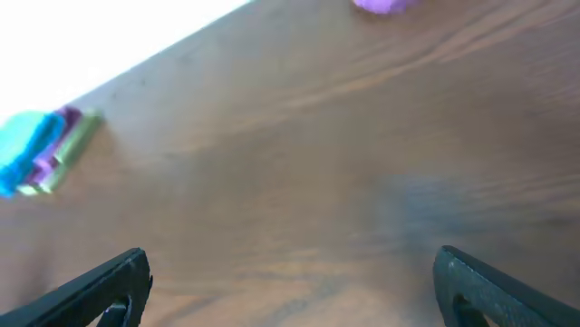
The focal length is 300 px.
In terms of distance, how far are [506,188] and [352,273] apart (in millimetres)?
115

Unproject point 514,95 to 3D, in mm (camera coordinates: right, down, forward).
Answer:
(172, -50, 220)

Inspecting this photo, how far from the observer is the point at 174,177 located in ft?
1.192

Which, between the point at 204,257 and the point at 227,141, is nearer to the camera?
the point at 204,257

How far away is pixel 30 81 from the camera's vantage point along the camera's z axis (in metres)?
0.752

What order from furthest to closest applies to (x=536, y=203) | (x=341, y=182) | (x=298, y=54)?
(x=298, y=54) → (x=341, y=182) → (x=536, y=203)

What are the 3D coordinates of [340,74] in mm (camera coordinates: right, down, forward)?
(58, -97, 323)

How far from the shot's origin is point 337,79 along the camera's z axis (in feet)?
1.053

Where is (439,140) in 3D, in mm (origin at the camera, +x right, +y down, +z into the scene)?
(119, -17, 229)

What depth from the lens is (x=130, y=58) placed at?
2.265ft

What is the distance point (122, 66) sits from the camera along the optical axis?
709 mm

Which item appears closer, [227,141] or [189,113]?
[227,141]

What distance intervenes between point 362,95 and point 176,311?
0.263 m

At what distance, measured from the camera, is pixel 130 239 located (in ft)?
1.113

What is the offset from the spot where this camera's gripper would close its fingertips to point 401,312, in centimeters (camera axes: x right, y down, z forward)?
(7.1, 5.8, 8.6)

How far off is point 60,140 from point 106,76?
0.269 m

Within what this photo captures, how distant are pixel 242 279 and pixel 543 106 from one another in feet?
0.856

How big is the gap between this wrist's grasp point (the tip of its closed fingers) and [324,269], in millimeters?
133

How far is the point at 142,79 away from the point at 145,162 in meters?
0.267

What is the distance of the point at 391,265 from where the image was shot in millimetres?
197

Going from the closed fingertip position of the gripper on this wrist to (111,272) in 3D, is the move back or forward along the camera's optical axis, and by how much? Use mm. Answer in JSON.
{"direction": "back", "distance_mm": 18}

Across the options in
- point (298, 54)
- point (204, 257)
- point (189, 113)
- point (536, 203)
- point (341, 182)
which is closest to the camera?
point (536, 203)

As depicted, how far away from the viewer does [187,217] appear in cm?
31.5

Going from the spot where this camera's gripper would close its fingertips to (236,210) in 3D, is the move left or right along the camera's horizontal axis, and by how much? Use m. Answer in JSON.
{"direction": "left", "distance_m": 0.049}

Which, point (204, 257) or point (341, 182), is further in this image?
point (204, 257)

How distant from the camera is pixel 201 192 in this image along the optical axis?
326 millimetres

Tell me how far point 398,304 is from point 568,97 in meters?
0.184
